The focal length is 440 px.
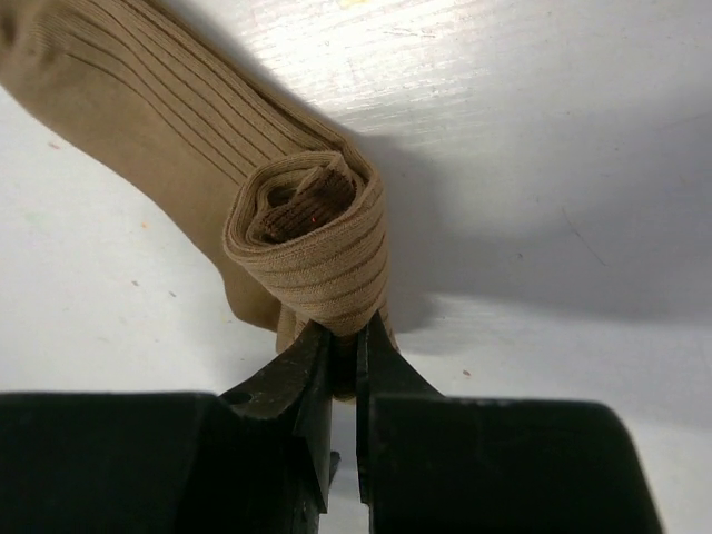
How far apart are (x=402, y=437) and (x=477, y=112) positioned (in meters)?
0.108

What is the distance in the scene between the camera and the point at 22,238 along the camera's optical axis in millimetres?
254

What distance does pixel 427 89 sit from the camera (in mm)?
123

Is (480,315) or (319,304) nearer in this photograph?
(319,304)

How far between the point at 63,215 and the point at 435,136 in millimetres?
202

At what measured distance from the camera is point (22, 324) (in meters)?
0.316

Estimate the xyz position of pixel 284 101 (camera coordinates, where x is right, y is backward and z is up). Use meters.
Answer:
(-0.026, -0.139, 0.052)

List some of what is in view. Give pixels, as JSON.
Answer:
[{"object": "partly rolled tan sock", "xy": [312, 234]}]

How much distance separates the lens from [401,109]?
128 millimetres

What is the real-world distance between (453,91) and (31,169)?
0.214 meters

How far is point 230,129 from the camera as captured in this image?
148 millimetres

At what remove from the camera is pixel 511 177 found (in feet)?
0.412

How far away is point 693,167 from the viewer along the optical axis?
0.351 feet

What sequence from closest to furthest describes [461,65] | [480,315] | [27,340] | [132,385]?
[461,65], [480,315], [132,385], [27,340]

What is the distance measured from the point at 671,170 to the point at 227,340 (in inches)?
7.72

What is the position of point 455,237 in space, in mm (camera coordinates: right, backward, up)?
(29, -142, 9)

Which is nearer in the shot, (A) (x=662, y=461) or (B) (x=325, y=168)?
(B) (x=325, y=168)

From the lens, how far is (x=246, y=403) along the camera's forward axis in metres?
0.072
